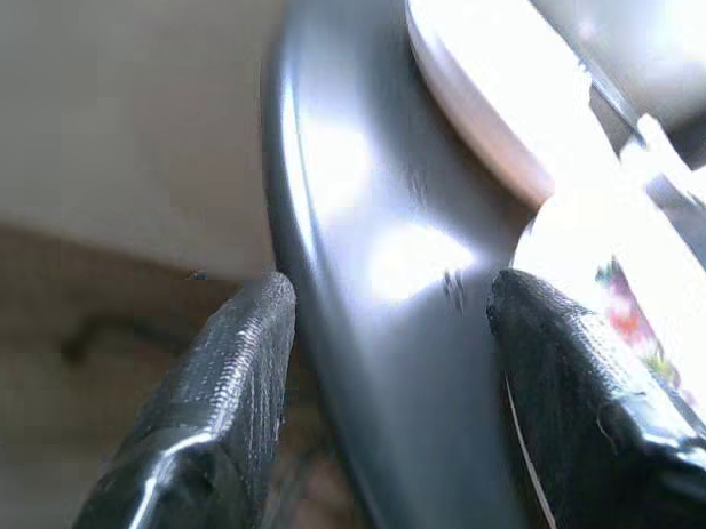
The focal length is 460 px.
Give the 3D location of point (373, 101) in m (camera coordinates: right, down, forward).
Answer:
(0.010, -0.080, 0.224)

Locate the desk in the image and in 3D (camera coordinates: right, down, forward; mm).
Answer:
(364, 216), at (4, -19, 178)

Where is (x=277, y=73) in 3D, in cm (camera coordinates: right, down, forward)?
(-3.2, -8.0, 19.2)

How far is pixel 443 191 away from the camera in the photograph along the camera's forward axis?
8.90 inches

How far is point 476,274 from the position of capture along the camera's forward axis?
20.8 cm

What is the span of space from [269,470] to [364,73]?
201mm

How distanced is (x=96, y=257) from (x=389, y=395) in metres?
0.79

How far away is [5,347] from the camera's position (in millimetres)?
688

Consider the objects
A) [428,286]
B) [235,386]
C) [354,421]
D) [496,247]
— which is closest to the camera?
[235,386]

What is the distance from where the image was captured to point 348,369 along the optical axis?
5.21 inches

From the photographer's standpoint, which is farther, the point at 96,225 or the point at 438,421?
the point at 96,225

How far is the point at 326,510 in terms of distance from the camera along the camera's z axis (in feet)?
2.74

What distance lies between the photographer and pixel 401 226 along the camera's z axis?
19.1 cm

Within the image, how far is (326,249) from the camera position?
154 mm

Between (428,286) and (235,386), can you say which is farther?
(428,286)

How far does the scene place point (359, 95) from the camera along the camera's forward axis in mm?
219

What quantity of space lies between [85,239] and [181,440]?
84.5 centimetres

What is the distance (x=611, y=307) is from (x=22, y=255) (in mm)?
825
